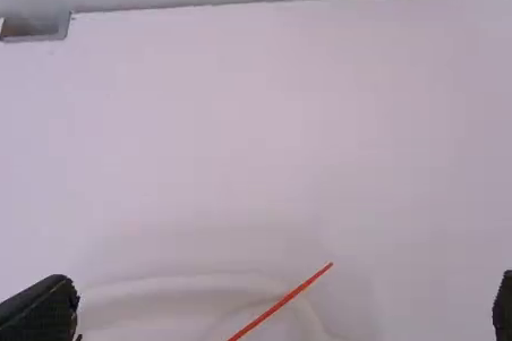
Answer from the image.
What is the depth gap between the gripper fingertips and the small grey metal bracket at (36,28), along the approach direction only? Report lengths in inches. Around 14.0 in to go.
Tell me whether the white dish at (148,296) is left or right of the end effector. Left, judging by the image.
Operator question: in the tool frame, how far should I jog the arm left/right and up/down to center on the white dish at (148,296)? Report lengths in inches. Move the gripper 3.5 in to the left and 5.6 in down.
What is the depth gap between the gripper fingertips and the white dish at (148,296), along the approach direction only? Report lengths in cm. Something like 13.9 cm.
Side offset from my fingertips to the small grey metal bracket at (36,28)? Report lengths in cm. Looks like 24.3 cm to the left.
